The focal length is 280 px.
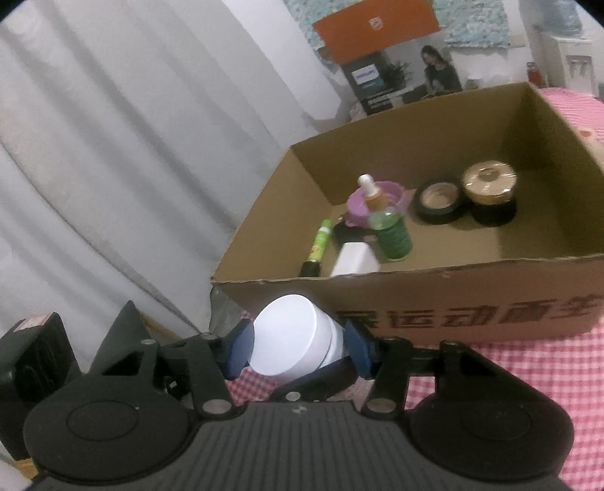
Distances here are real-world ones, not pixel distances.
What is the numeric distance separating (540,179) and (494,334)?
0.208 m

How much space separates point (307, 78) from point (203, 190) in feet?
2.719

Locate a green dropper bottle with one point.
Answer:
[389, 230]

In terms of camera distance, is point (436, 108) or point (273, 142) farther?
point (273, 142)

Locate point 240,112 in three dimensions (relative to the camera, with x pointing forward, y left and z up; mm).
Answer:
(1242, 301, 719)

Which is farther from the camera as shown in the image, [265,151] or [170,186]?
[265,151]

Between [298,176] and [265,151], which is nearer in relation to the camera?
[298,176]

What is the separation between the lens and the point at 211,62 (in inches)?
43.06

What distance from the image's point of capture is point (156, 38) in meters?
0.851

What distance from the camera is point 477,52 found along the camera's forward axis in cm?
102.4

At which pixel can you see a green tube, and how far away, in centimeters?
(319, 246), 34.1 centimeters

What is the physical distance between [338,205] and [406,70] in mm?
842

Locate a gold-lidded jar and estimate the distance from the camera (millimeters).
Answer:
(489,185), 219 millimeters

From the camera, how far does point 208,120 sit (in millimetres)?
1127

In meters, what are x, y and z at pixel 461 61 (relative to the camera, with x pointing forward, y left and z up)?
(1.123, -0.897, 1.114)

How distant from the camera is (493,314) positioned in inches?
5.52

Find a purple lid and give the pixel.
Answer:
(389,193)

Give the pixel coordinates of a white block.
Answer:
[355, 261]

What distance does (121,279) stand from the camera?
88.3cm

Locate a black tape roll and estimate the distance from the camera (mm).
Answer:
(438, 200), 289 mm

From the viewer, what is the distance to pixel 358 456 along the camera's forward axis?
43 millimetres

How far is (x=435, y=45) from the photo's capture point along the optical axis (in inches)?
28.49

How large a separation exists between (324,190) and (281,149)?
1228 millimetres
